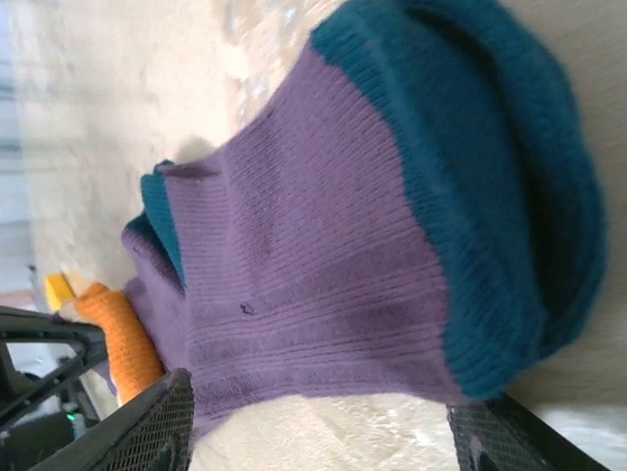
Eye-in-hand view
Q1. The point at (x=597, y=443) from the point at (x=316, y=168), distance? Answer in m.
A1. 0.079

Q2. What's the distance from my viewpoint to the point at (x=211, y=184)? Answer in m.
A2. 0.149

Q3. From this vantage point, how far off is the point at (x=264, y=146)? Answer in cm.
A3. 12.4

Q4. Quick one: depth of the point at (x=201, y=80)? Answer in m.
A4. 0.169

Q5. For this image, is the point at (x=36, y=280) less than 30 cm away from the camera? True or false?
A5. false

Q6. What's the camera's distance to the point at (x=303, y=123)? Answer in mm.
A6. 107

